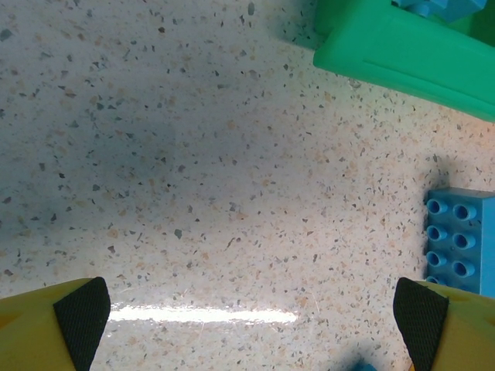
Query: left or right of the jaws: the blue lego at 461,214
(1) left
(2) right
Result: 2
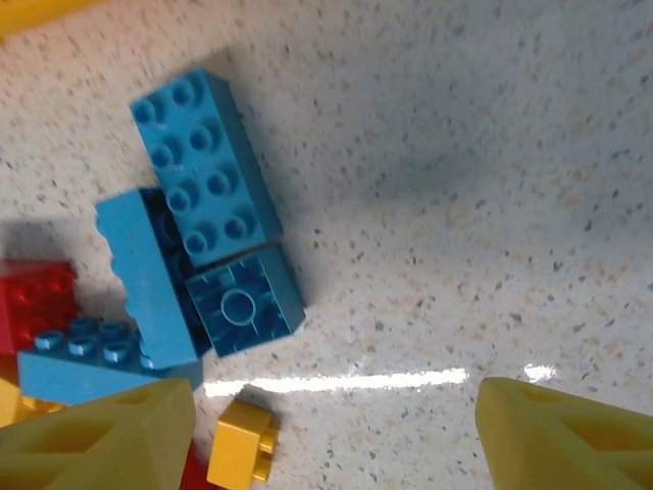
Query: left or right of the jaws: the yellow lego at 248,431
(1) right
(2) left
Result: 2
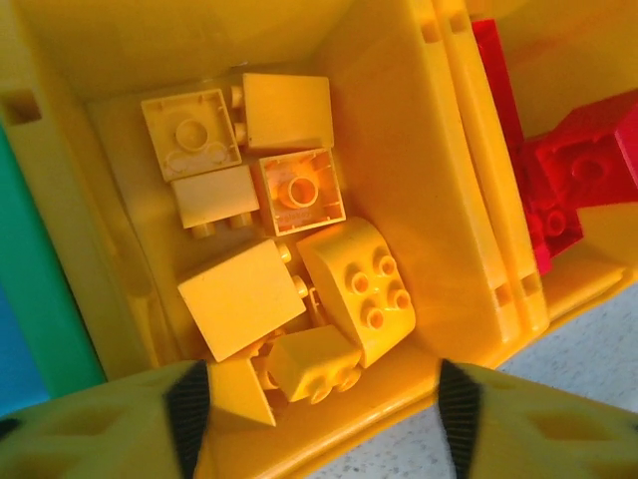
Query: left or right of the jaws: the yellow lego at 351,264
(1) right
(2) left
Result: 1
